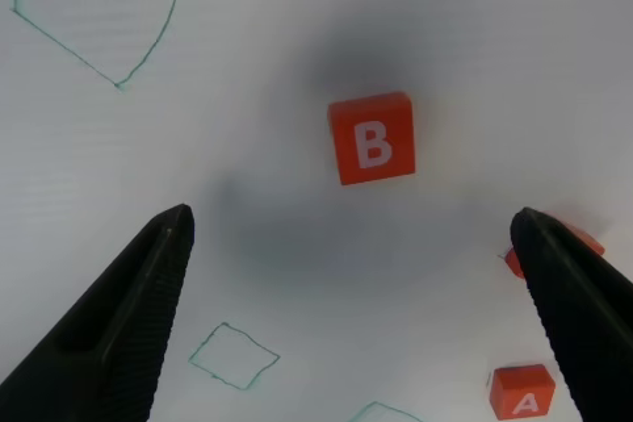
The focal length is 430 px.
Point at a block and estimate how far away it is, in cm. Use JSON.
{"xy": [369, 120], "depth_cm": 15.4}
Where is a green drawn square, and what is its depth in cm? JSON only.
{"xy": [223, 334], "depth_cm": 22.6}
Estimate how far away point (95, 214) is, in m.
0.18
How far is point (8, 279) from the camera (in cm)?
19.9
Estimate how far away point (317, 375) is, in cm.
24.6
